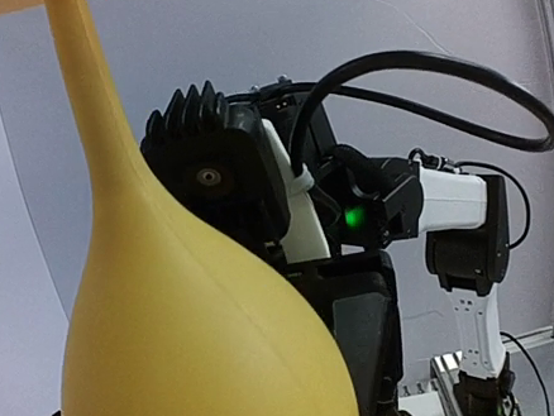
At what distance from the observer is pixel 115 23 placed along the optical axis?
26.08 inches

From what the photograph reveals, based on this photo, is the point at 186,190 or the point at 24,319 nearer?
the point at 186,190

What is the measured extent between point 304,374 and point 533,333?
0.958 metres

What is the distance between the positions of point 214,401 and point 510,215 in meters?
0.800

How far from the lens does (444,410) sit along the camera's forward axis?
709mm

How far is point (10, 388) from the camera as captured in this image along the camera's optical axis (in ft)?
1.989

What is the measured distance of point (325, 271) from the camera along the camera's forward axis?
169 mm

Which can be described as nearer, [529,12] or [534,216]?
[529,12]

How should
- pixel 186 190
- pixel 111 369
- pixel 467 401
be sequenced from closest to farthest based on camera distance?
pixel 111 369, pixel 186 190, pixel 467 401

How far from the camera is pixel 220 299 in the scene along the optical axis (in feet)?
0.234

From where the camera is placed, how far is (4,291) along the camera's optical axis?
0.650 m

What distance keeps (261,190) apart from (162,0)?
64.9 centimetres

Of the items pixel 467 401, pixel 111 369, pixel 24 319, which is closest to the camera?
pixel 111 369

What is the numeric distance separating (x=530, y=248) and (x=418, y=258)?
0.244 metres

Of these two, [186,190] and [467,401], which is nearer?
[186,190]

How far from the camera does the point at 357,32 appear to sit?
66.5 centimetres

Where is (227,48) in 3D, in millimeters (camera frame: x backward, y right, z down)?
(-676, -79, -264)

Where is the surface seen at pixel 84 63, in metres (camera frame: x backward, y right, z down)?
(-0.072, -0.036, -0.027)

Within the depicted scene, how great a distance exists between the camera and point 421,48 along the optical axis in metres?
0.669

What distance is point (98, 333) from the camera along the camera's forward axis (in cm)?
6.8

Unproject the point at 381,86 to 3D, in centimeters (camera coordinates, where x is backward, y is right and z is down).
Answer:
(-68.6, 17.6, -20.1)

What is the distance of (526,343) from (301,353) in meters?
0.941

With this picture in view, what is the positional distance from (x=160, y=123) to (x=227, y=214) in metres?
0.036
